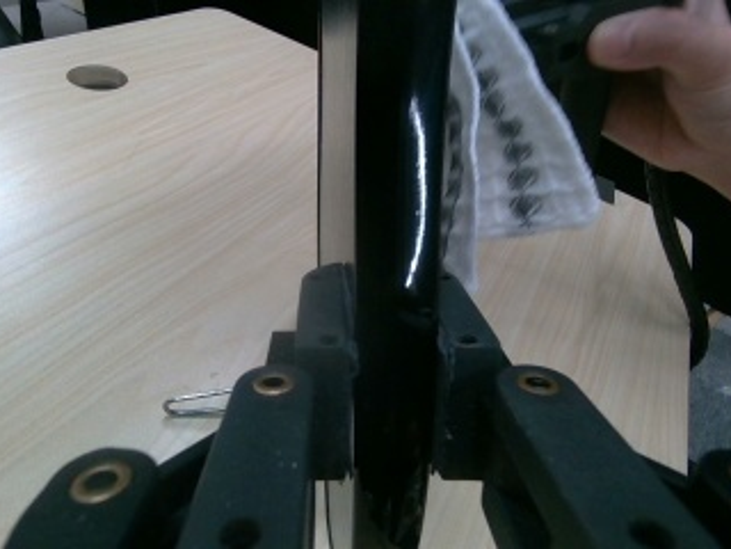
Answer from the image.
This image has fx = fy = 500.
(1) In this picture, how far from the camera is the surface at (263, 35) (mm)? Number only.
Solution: 584
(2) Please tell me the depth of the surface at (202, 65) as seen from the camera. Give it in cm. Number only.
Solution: 48.8
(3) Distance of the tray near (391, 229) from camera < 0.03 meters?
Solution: no
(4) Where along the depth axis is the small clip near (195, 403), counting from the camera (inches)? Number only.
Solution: 9.1
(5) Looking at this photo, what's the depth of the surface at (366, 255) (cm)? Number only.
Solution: 7.7
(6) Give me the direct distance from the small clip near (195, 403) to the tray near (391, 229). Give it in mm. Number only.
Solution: 190
